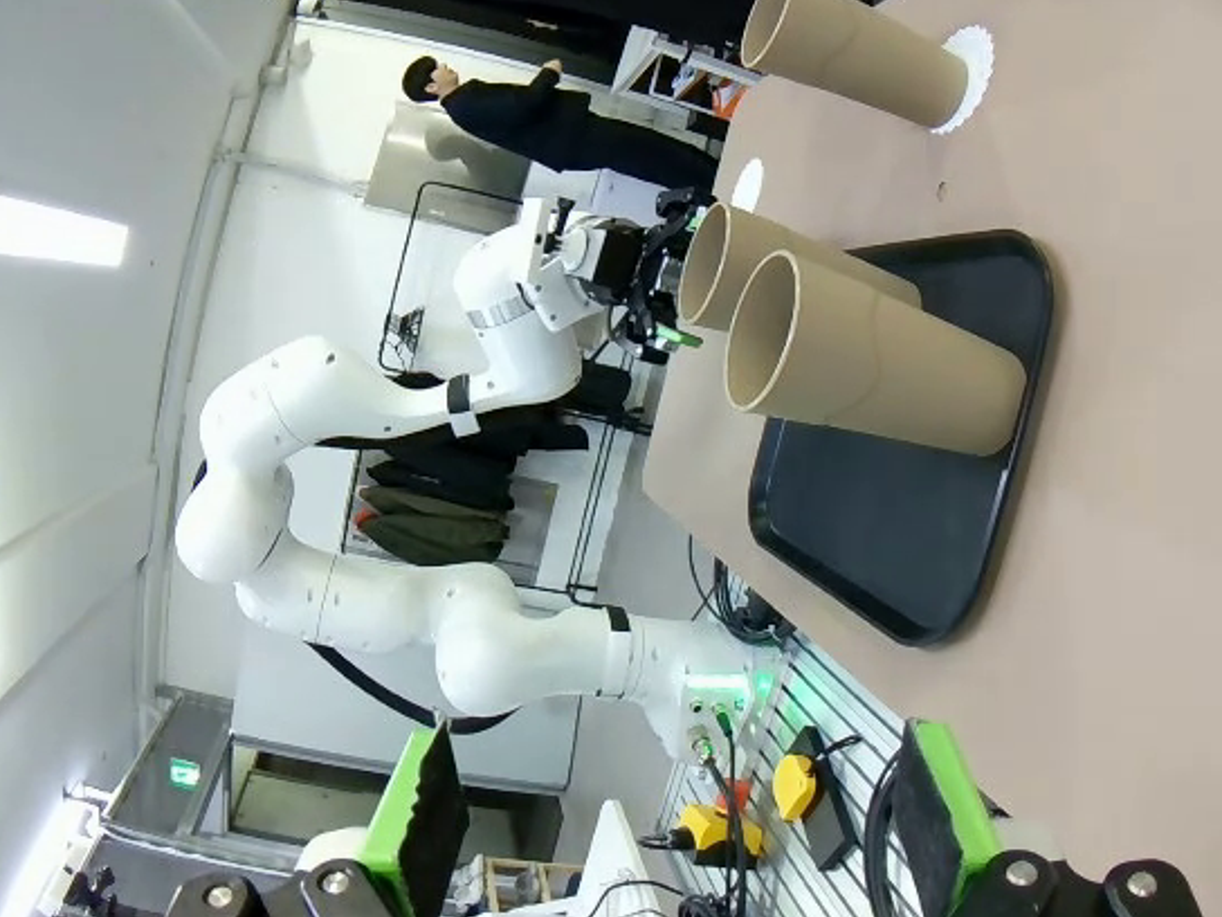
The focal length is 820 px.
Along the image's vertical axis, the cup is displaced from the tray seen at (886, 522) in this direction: up.
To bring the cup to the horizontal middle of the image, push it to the left.
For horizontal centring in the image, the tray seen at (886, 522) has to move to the left.
